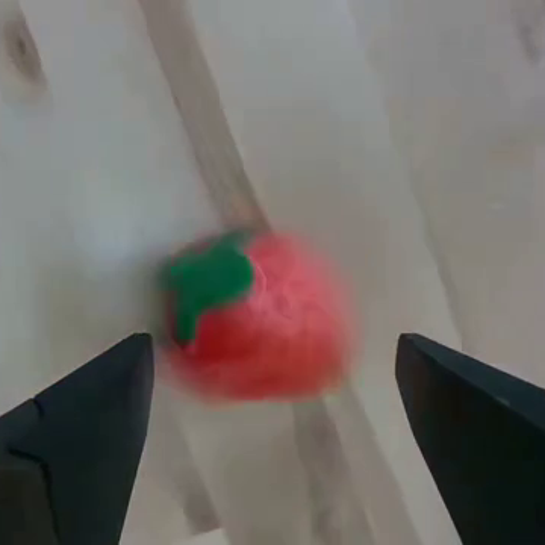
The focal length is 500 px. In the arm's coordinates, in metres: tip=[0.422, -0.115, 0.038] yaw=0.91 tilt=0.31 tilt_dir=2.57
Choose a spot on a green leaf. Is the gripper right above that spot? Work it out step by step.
Green leaf: pixel (211, 277)
Where the gripper would land: (285, 344)
Gap right in the picture ~ -0.019 m
Gap up in the picture ~ 0.016 m
Picture right, in the arm's axes = (cos(yaw), sin(yaw)) = (cos(0.91), sin(0.91)) = (0.614, 0.790)
Picture up, in the arm's axes = (-sin(yaw), cos(yaw)) = (-0.790, 0.614)
Move = gap right * picture right + gap up * picture up = -0.019 * (0.614, 0.790) + 0.016 * (-0.790, 0.614) = (-0.024, -0.005) m
New position = tip + move = (0.422, -0.115) + (-0.024, -0.005) = (0.398, -0.120) m
Length of the move = sqrt((-0.024)**2 + (-0.005)**2) = 0.025 m
Lined up (within 0.02 m)? 0.025 >= 0.02, so no
